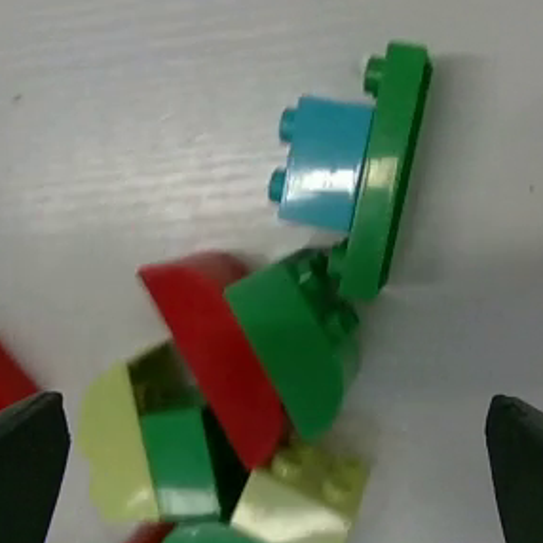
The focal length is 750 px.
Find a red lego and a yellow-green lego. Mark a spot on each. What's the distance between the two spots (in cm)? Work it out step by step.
Red lego: pixel (187, 285), depth ≈ 19.9 cm
Yellow-green lego: pixel (300, 500), depth ≈ 20.4 cm
Offset in the image plane ≈ 6.6 cm
Depth offset = 20.4 - 19.9 = 0.5 cm
Distance = sqrt(offset in the image plane^2 + depth offset^2) = sqrt(6.6^2 + 0.5^2) = 6.6 cm
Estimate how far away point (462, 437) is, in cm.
22.3
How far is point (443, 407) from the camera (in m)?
0.22
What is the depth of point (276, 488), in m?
0.20
